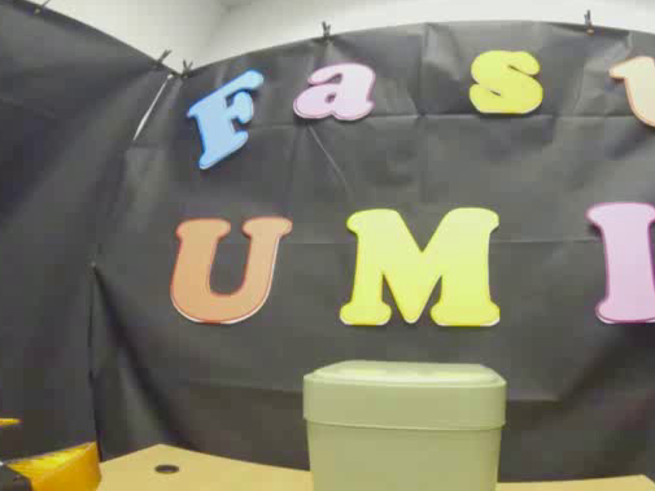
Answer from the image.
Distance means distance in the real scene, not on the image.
[request] how far away is point x=396, y=359 from point x=594, y=83
[reply] 97.2 cm
[request] What depth does the camera see point x=594, y=83 at?
[reply] 87.0 cm
[request] How far is point x=337, y=467 from where the picture was taken?
[reply] 35.1 cm
[request] How far is point x=158, y=224 from me, looking through this camera?
[reply] 112.1 cm
